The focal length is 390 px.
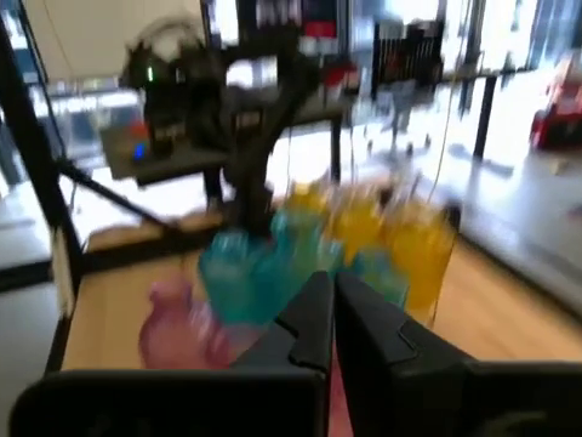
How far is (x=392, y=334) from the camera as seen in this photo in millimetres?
68

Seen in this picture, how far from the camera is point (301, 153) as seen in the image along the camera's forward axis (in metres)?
3.557

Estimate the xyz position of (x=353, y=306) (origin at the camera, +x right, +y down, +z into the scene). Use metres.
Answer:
(0.013, 0.018, 0.081)

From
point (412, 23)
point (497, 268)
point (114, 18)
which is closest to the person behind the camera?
point (497, 268)

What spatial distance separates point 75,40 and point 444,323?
316.9 centimetres

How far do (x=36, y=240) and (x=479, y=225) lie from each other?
9.593ft

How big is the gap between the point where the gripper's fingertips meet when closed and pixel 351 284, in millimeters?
17

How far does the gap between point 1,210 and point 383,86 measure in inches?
121.69

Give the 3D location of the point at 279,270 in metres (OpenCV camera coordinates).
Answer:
(-0.010, 0.045, 0.349)

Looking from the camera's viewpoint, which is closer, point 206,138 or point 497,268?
point 206,138

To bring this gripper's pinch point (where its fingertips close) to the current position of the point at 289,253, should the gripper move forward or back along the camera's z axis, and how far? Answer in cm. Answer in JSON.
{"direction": "forward", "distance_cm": 23.5}

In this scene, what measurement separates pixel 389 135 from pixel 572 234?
202.9 cm

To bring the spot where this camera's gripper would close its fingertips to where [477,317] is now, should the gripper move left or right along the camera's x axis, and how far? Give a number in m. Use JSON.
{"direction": "right", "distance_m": 0.274}

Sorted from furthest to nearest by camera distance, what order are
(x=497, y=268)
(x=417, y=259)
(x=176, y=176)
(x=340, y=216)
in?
(x=176, y=176), (x=497, y=268), (x=340, y=216), (x=417, y=259)

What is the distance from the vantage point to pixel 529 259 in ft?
7.008

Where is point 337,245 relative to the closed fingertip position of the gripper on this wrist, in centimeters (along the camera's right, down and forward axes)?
(3.0, 0.6, 24.4)

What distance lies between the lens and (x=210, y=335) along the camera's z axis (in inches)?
10.19

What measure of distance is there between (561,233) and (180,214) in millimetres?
2327

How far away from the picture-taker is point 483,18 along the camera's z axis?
354.4 centimetres

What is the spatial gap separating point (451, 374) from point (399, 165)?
3.577 meters

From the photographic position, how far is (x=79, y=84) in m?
2.968

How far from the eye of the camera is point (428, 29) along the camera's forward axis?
2389 mm

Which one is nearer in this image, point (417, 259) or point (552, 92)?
point (417, 259)

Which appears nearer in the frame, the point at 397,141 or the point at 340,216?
the point at 340,216

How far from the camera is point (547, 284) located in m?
0.638

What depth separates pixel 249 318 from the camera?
390 millimetres

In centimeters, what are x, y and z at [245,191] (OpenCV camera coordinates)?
(-9.0, -5.4, 78.5)
